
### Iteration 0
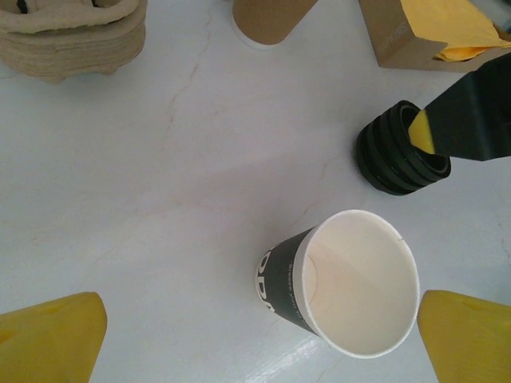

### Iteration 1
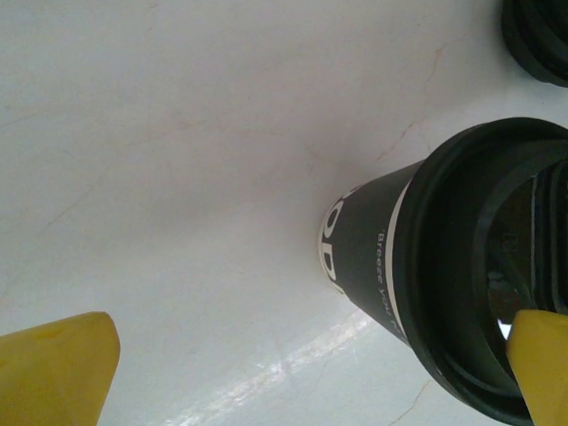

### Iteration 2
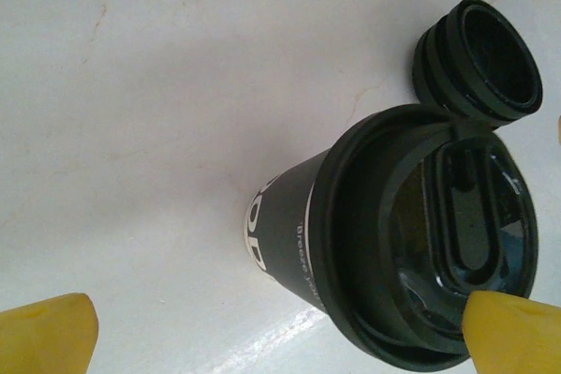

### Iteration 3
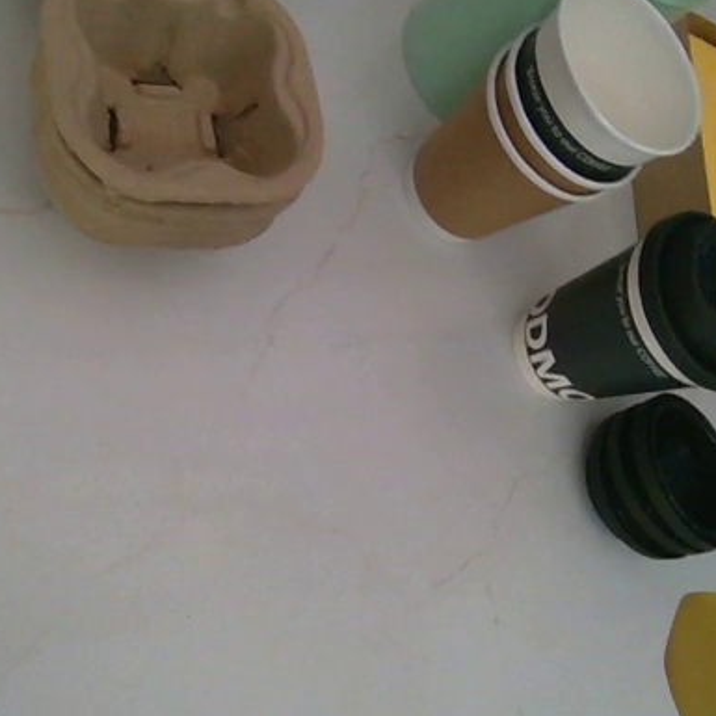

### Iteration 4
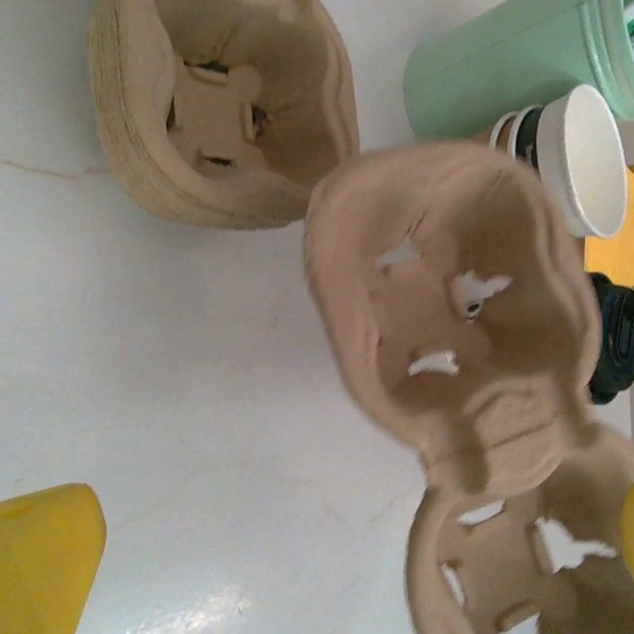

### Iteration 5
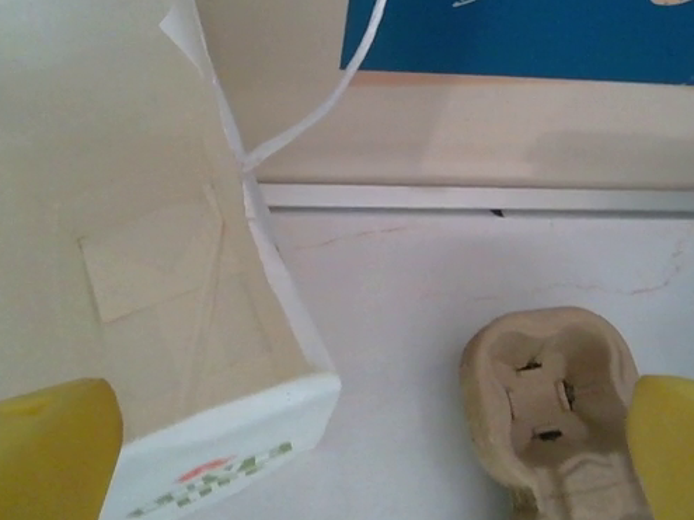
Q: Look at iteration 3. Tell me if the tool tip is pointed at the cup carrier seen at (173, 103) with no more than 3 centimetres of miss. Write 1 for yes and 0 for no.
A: 0
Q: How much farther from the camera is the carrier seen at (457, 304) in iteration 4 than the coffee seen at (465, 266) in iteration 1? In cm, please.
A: 12.1 centimetres
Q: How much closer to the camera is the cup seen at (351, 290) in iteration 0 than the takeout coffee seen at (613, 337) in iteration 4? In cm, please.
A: 7.8 centimetres
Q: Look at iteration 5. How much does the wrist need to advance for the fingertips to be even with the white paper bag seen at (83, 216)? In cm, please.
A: about 30.6 centimetres
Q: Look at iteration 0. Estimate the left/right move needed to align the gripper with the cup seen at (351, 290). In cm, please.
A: right by 7.4 centimetres
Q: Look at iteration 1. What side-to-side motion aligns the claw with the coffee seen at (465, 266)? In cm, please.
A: right by 3.7 centimetres
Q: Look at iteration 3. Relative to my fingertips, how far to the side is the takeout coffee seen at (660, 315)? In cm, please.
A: right by 16.7 centimetres
